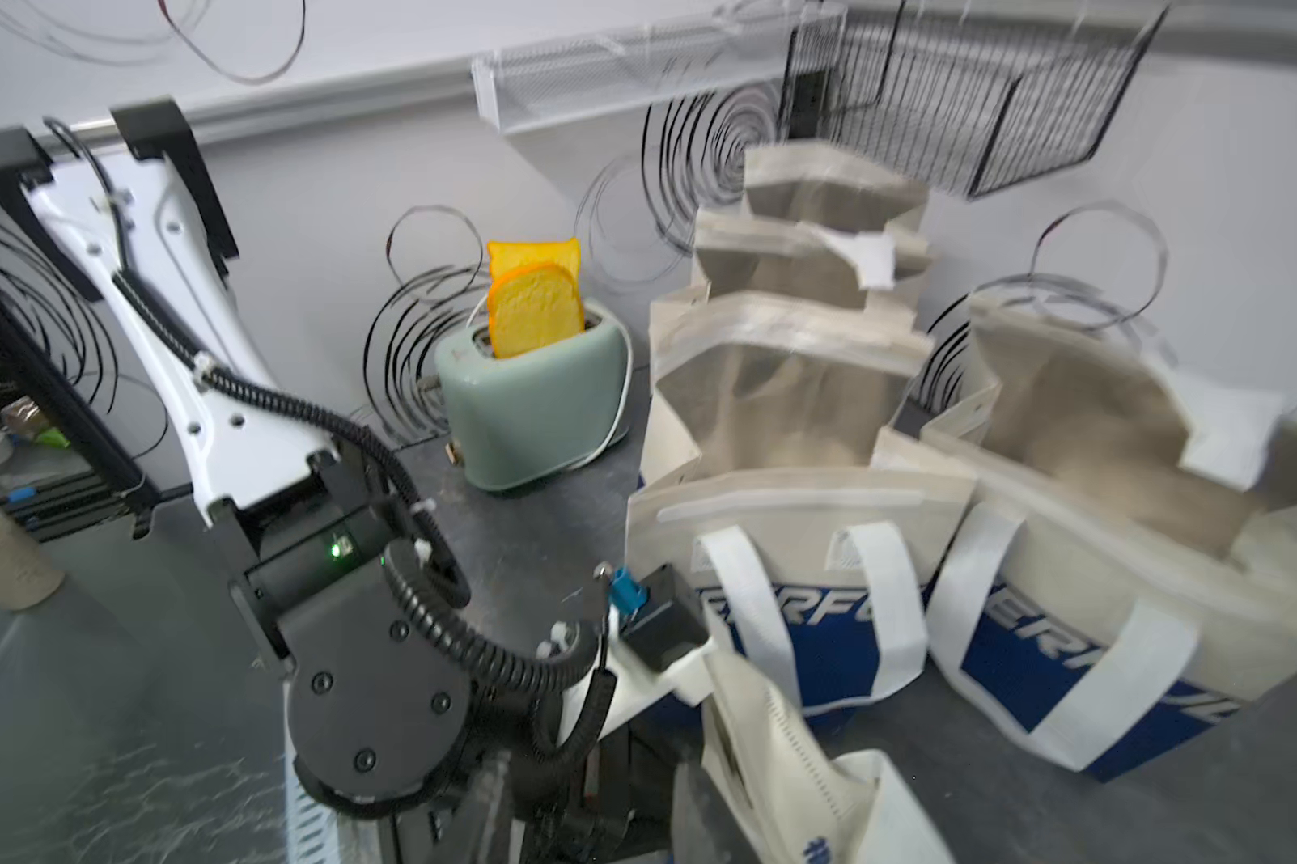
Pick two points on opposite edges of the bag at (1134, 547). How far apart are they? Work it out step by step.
Real size ≈ 18.8 cm
Edge pixels: (1051, 759), (1191, 403)
Size in the image = √((1191 − 1051)² + (759 − 403)²) = 383 px
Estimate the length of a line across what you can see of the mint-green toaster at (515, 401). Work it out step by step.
Real size ≈ 22.0 cm
Edge pixels: (447, 416), (628, 377)
Size in the image = √((628 − 447)² + (416 − 377)²) = 185 px
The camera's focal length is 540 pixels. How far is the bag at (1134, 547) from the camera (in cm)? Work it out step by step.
Distance = focal length × real size / size in the image = 540 × 18.8 / 383 = 26.5 cm
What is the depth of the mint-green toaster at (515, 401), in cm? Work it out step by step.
Distance = focal length × real size / size in the image = 540 × 22.0 / 185 = 64.2 cm
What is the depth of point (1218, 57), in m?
0.44
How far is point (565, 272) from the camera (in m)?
0.59
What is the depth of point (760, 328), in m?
0.37
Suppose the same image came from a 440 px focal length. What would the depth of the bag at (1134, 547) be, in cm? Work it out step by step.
Distance = focal length × real size / size in the image = 440 × 18.8 / 383 = 21.6 cm
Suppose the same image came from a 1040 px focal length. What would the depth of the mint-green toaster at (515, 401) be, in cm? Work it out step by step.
Distance = focal length × real size / size in the image = 1040 × 22.0 / 185 = 123.7 cm
